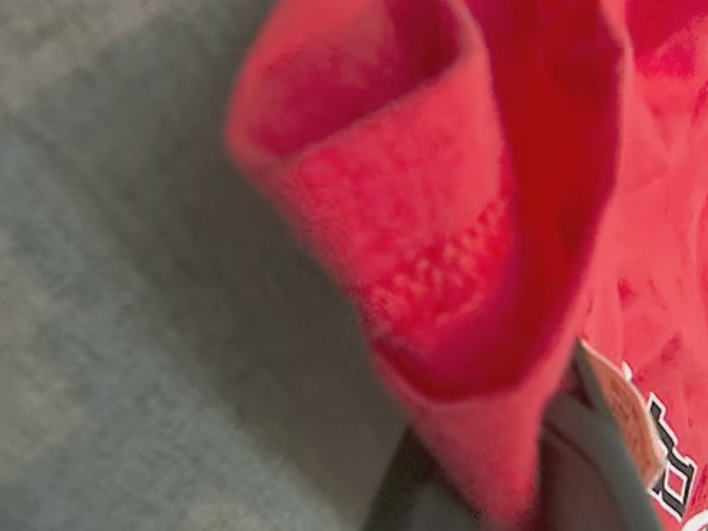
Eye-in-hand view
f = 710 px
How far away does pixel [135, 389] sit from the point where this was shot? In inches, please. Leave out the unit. 3.5
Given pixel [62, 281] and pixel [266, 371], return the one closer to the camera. pixel [62, 281]
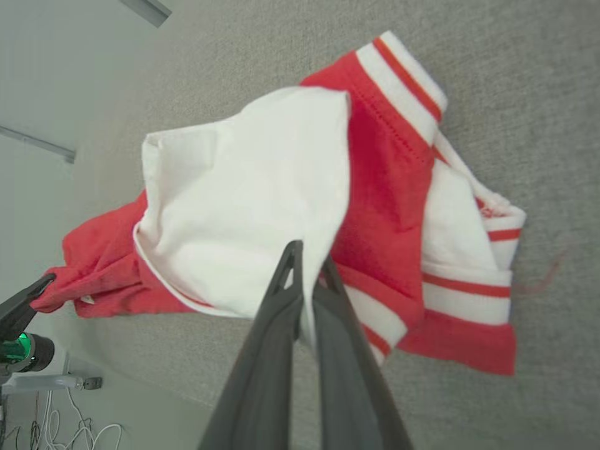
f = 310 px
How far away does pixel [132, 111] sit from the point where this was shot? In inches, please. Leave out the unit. 12.1
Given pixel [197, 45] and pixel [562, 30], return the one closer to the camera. pixel [562, 30]
